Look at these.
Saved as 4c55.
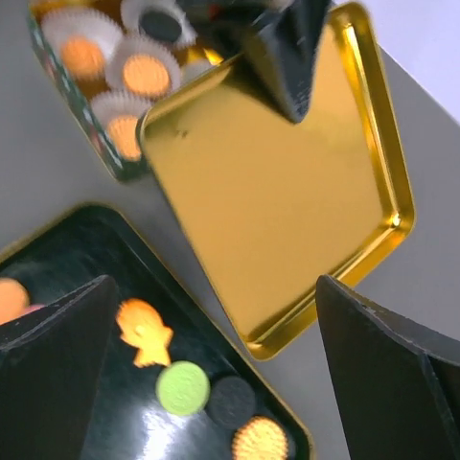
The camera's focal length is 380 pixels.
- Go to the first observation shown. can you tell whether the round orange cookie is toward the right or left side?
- left
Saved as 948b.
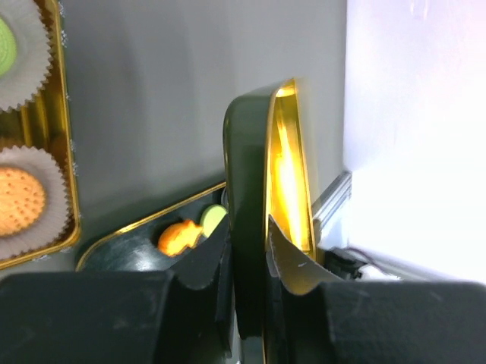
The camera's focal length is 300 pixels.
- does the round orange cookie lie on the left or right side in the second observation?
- left
